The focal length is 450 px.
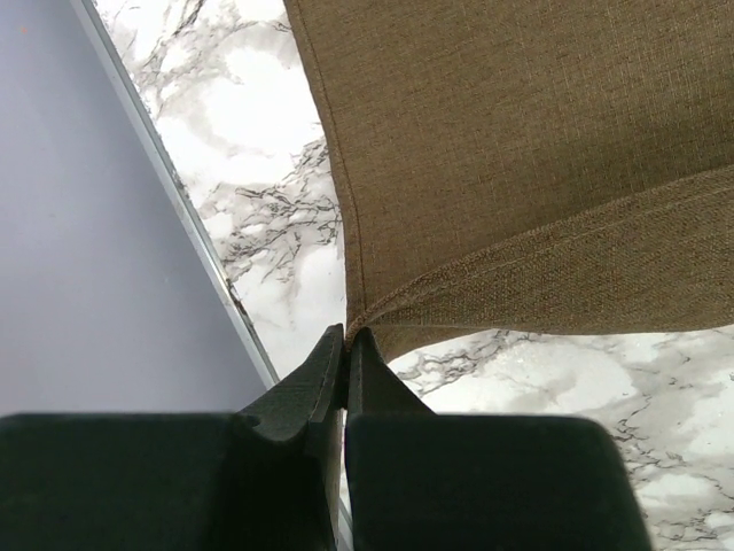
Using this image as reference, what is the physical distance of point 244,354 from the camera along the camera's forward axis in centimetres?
35.7

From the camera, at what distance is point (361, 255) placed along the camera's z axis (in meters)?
0.216

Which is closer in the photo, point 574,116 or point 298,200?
point 574,116

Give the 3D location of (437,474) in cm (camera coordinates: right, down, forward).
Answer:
(0.5, 1.3, 3.0)

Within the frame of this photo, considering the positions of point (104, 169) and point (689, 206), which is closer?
point (689, 206)

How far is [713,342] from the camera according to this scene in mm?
230

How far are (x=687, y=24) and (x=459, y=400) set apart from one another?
0.712 ft

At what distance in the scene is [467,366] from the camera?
0.909 ft

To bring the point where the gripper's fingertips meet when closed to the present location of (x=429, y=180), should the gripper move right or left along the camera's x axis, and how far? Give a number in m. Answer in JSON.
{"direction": "right", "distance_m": 0.033}

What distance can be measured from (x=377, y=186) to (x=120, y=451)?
7.36 inches

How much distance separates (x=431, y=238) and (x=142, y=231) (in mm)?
232

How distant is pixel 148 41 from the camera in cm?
29.8

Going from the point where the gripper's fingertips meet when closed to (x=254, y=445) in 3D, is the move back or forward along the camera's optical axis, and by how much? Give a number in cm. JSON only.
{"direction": "back", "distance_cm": 10.8}

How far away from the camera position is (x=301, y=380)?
0.097 m

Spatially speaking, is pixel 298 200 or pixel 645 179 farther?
pixel 298 200

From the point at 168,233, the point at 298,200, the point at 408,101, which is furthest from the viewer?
the point at 168,233

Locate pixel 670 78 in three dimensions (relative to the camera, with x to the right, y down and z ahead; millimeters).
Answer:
(114, -77, 169)

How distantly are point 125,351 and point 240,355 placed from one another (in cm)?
9.0

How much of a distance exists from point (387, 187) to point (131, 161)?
23.7 cm

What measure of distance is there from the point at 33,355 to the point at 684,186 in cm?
31.4

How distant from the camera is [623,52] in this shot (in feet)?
0.557

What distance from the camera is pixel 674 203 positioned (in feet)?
0.536

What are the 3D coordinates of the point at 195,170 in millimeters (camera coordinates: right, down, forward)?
(-121, -76, 308)

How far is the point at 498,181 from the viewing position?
0.628ft

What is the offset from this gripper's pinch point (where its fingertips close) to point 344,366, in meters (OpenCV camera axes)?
(0.000, 0.002, -0.039)

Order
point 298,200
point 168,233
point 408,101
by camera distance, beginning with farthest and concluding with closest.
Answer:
point 168,233 → point 298,200 → point 408,101

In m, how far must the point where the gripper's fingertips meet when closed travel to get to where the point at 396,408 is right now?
0.068
